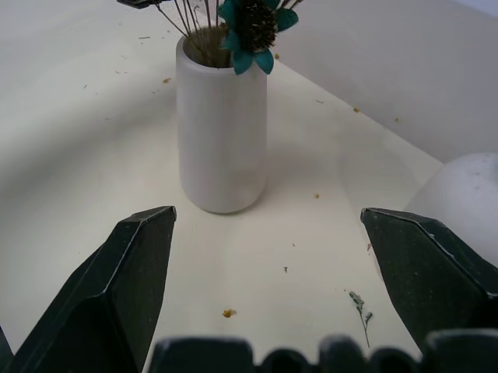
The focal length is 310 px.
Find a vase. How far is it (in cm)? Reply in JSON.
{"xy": [220, 104], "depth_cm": 19.0}
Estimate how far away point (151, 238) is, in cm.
7.9
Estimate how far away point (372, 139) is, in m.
0.363
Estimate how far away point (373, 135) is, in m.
0.366
